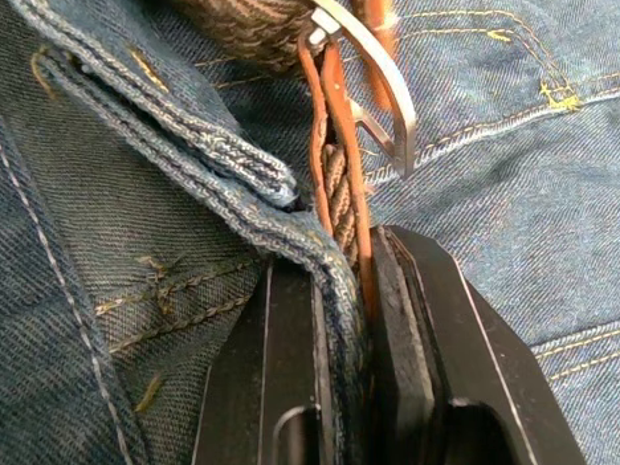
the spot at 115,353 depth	9 centimetres
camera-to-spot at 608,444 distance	14 centimetres
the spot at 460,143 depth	14 centimetres
